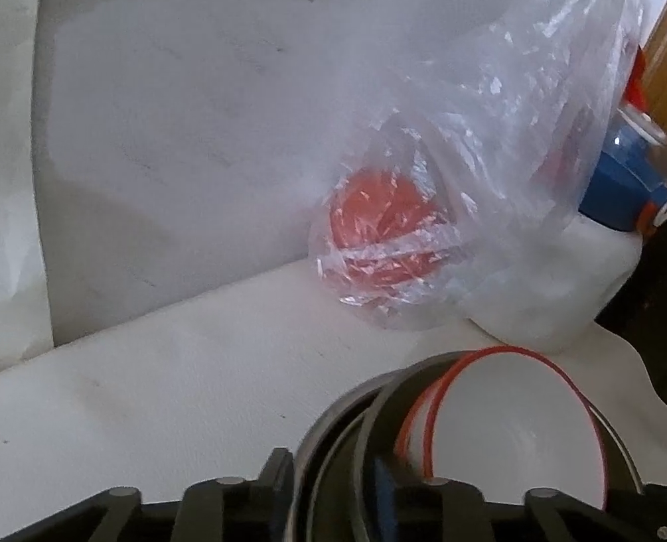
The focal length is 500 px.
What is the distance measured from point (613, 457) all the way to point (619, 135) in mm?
161

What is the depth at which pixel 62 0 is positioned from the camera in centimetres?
12.6

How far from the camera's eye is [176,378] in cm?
21.9

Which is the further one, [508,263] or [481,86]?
[508,263]

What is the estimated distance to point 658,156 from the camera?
0.22 m

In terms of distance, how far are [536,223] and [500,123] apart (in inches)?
1.94

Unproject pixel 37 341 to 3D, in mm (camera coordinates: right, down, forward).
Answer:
(-137, 28, 199)

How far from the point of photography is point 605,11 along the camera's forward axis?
0.514ft

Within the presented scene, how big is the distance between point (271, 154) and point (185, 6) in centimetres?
9.3

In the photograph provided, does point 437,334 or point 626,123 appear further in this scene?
point 437,334

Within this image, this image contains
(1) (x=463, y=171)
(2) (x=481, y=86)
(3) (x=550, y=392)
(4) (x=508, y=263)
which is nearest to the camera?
(3) (x=550, y=392)

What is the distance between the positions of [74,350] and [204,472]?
0.09 m

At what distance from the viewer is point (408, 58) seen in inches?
9.46

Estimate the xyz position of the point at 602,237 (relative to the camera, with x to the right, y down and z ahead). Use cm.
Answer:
(14.4, -2.2, 23.9)

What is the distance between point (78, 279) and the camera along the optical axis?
0.20 m

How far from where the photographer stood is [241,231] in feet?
0.85

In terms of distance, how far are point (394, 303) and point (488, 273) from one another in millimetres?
52

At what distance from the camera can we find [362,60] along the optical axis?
0.23m

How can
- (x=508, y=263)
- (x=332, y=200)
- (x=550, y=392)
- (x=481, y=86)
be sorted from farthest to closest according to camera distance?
(x=332, y=200) → (x=508, y=263) → (x=481, y=86) → (x=550, y=392)

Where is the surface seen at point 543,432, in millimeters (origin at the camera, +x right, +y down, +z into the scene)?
(79, 58, 166)

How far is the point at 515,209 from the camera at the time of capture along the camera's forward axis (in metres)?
0.21

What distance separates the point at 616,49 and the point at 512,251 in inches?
4.37

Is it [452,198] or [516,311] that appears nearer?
[452,198]
